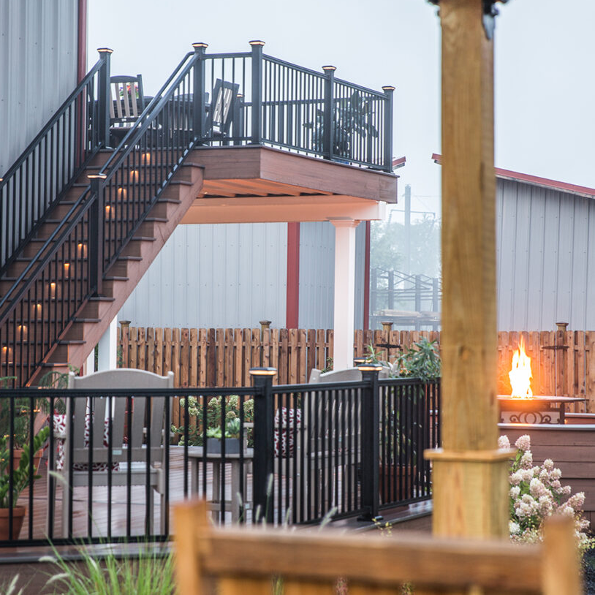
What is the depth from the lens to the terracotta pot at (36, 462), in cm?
1508.6
